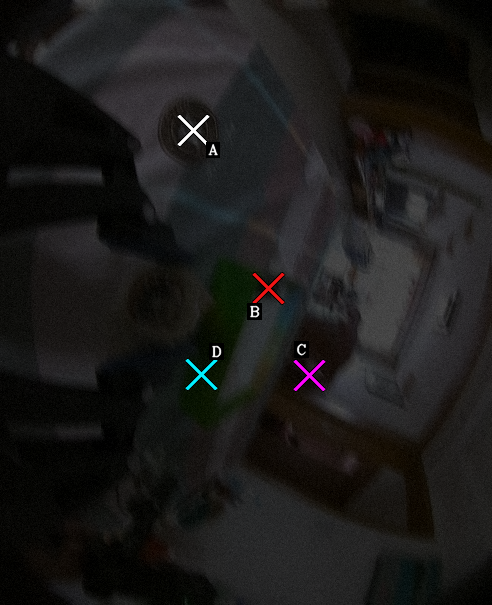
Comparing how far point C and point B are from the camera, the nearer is point B.
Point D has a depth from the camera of 0.34 metres.
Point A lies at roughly 0.19 metres from the camera.
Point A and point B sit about 0.29 metres from each other.
